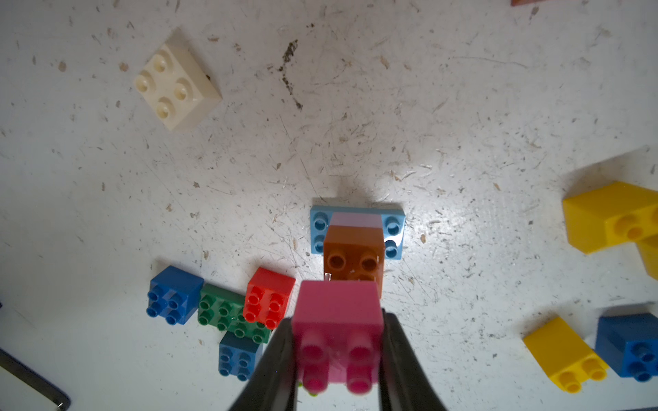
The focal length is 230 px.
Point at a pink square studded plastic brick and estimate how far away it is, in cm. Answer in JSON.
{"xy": [337, 319], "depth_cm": 7.2}
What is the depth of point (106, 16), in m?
0.15
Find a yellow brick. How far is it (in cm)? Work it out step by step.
Position in the image: (570, 361)
Edge pixels: (547, 375), (582, 340)
Size in the image = √((582 − 547)² + (375 − 340)²) = 49 px
Actual size ≈ 3.2 cm
Depth = focal length × actual size ÷ size in the image = 230 × 3.2 ÷ 49 = 15.0 cm
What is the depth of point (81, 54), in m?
0.16
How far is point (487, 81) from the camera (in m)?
0.13
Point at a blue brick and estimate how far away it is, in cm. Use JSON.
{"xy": [174, 291], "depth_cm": 18.2}
